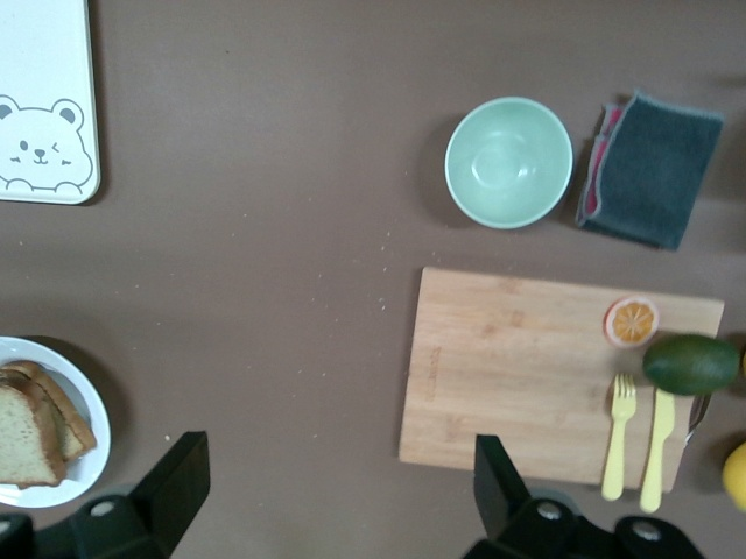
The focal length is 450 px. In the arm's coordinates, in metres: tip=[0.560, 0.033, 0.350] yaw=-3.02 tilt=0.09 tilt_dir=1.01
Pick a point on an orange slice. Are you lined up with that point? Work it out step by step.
Orange slice: pixel (633, 317)
Where the gripper would land: (380, 276)
Offset right in the picture ≈ 0.276 m
Offset up in the picture ≈ -0.043 m
Picture right, in the arm's axes = (cos(yaw), sin(yaw)) = (cos(-3.02), sin(-3.02)) = (-0.993, -0.121)
Picture up, in the arm's axes = (-sin(yaw), cos(yaw)) = (0.121, -0.993)
Move = offset right * picture right + offset up * picture up = 0.276 * (-0.993, -0.121) + (-0.043) * (0.121, -0.993) = (-0.279, 0.009) m
Goal = tip + move = (0.560, 0.033) + (-0.279, 0.009) = (0.281, 0.042) m
Length of the move = sqrt((-0.279)^2 + 0.009^2) = 0.279 m
Lined up (within 0.02 m)? 0.279 >= 0.02, so no
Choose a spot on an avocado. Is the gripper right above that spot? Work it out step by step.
Avocado: pixel (684, 363)
Where the gripper would land: (380, 276)
Offset right in the picture ≈ 0.305 m
Offset up in the picture ≈ -0.078 m
Picture right, in the arm's axes = (cos(yaw), sin(yaw)) = (cos(-3.02), sin(-3.02)) = (-0.993, -0.121)
Picture up, in the arm's axes = (-sin(yaw), cos(yaw)) = (0.121, -0.993)
Move = offset right * picture right + offset up * picture up = 0.305 * (-0.993, -0.121) + (-0.078) * (0.121, -0.993) = (-0.312, 0.041) m
Goal = tip + move = (0.560, 0.033) + (-0.312, 0.041) = (0.248, 0.074) m
Length of the move = sqrt((-0.312)^2 + 0.041^2) = 0.315 m
Lined up (within 0.02 m)? 0.315 >= 0.02, so no
